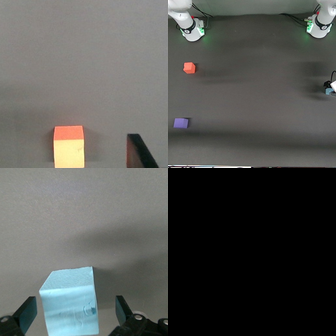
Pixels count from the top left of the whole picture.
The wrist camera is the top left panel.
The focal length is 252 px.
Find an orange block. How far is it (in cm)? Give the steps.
Location: (68, 148)
Opposite edges: (53, 147), (84, 147)
Apparent size = 84 − 53 = 31 px
True size ≈ 6.2 cm
Depth = focal length × true size ÷ apparent size = 252 × 6.2 ÷ 31 = 50.4 cm
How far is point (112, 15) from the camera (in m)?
0.514
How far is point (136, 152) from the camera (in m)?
0.127
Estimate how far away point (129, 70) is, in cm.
53.2
